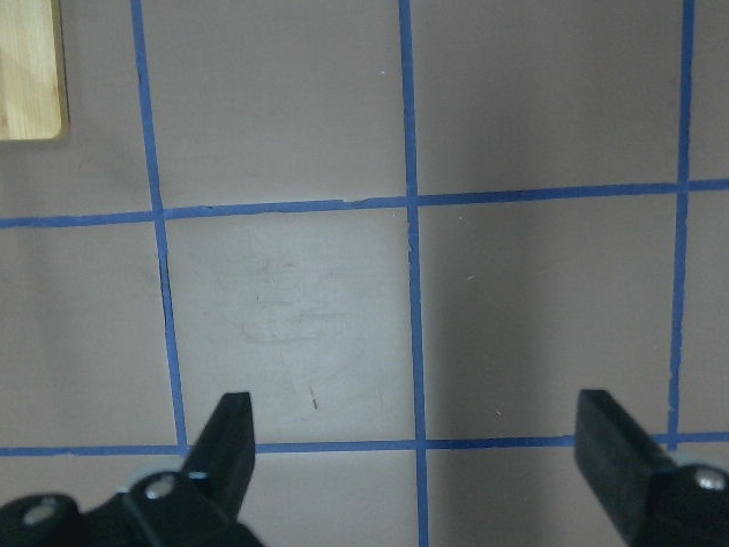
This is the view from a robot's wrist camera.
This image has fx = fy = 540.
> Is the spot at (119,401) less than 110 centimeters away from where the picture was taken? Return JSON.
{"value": true}
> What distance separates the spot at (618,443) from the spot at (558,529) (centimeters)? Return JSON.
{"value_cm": 48.9}
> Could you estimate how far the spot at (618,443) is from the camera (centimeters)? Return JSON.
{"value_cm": 11.7}
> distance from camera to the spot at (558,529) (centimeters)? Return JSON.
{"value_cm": 53.2}
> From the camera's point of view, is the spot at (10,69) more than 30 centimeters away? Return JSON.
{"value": true}
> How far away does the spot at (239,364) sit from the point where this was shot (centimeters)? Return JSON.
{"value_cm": 52.9}
